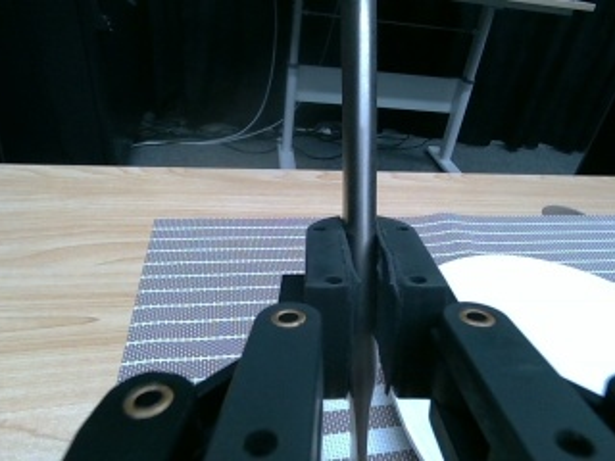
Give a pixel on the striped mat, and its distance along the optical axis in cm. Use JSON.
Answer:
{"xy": [225, 289], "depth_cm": 25.7}

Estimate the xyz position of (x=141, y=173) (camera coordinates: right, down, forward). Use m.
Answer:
(-0.142, -0.048, 0.358)

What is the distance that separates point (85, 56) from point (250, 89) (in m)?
0.797

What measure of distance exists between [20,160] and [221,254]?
1.222 metres

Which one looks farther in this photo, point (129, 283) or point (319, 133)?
point (319, 133)

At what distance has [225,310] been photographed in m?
0.244

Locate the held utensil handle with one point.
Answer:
(356,116)

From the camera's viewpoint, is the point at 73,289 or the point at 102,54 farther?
the point at 102,54

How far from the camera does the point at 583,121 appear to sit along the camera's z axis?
2174 millimetres

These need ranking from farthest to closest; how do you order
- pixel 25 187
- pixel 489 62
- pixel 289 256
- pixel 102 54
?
pixel 489 62 → pixel 102 54 → pixel 25 187 → pixel 289 256

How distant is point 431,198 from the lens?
0.374 m

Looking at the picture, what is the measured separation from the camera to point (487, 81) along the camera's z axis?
6.501 ft

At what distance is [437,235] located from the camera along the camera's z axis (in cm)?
32.6

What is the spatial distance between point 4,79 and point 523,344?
136.7 centimetres

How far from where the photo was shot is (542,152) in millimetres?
2216

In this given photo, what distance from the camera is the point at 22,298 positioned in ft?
0.773

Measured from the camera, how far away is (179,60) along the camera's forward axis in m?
1.743

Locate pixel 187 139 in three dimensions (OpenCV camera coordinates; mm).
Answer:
(-517, -394, 1811)

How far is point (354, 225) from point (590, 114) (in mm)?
2609
